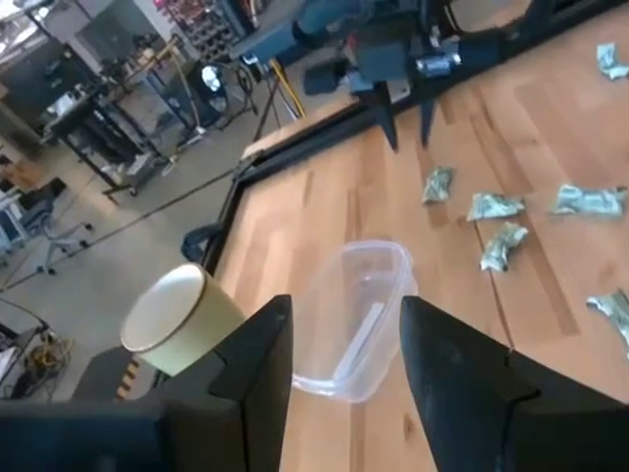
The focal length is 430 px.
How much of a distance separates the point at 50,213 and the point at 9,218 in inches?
13.91

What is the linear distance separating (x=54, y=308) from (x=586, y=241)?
3697mm

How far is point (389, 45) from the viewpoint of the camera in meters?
0.329

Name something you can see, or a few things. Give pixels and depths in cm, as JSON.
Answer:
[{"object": "bin", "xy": [358, 321], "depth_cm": 39.5}]

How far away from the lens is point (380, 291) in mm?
406

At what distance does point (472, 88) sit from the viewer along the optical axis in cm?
58.2

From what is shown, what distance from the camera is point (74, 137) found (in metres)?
3.752

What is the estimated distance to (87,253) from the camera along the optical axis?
3737mm

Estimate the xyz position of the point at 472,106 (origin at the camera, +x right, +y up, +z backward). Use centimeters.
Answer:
(20.4, 16.7, -55.1)

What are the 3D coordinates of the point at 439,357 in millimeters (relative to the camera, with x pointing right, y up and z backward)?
(24, -23, -80)

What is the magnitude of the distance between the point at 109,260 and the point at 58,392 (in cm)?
123.7

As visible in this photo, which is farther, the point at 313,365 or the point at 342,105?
the point at 342,105

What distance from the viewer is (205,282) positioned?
36.9 centimetres

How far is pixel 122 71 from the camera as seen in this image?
3880mm

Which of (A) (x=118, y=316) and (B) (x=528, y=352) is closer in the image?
(B) (x=528, y=352)

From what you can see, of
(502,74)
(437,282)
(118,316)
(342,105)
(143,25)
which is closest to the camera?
(437,282)

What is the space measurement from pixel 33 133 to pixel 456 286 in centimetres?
528.8

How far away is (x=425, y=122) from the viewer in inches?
17.02
